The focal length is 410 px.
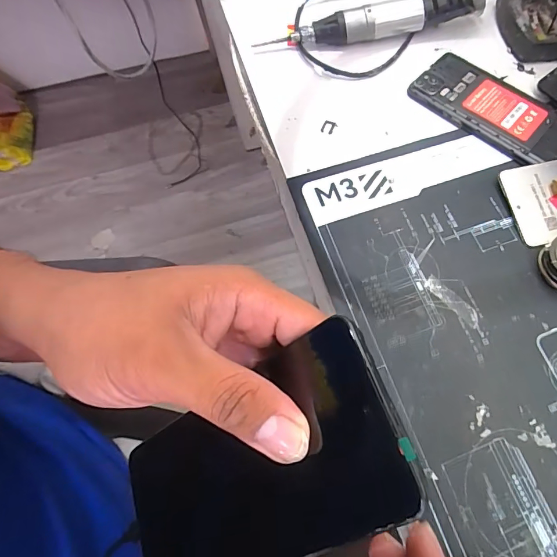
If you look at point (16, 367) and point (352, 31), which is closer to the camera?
point (352, 31)

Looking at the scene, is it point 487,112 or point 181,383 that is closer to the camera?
point 181,383

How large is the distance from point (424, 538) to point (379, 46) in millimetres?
425

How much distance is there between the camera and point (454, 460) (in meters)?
0.258

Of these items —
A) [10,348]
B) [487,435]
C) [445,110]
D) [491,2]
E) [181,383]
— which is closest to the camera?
[181,383]

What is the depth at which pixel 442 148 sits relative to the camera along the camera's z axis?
0.346 meters

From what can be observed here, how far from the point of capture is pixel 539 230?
0.998 ft

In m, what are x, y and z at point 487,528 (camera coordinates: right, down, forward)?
(0.128, 0.151, 0.243)

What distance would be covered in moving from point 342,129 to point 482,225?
15.5cm

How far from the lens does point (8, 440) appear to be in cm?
27.2

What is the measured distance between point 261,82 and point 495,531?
57.8 centimetres

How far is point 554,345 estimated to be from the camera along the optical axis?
0.902ft

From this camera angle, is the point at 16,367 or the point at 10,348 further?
the point at 16,367

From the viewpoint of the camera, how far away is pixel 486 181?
0.329m

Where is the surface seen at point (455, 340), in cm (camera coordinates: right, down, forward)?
(12.9, 4.4, 28.5)

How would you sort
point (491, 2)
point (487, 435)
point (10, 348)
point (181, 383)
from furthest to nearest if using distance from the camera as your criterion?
point (491, 2) → point (487, 435) → point (10, 348) → point (181, 383)

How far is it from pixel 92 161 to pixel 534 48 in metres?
1.383

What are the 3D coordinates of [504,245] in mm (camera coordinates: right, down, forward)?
(183, -27, 306)

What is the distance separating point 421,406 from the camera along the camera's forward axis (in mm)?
272

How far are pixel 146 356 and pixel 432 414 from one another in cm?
19.8

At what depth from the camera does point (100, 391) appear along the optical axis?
0.167 meters

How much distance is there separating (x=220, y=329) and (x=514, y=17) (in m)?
0.447

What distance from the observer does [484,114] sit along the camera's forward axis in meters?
0.346
